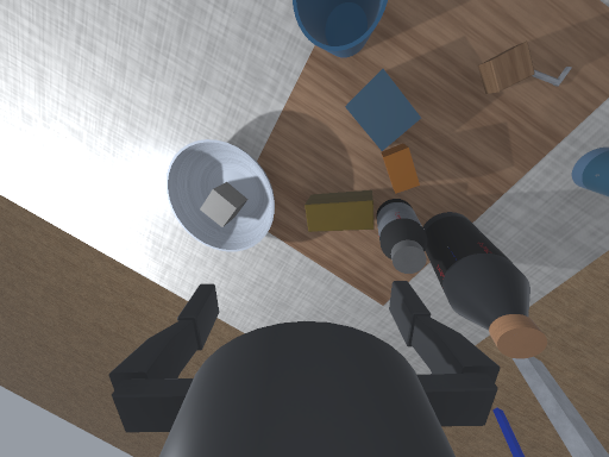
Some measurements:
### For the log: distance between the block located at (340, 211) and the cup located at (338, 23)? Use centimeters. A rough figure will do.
~20 cm

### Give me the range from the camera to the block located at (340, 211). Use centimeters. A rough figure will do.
~31 cm

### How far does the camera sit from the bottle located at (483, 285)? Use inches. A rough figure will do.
~8 in

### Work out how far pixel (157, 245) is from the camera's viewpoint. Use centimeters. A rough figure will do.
~45 cm

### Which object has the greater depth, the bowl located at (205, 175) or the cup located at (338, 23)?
The bowl

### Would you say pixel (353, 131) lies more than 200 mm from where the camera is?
Yes

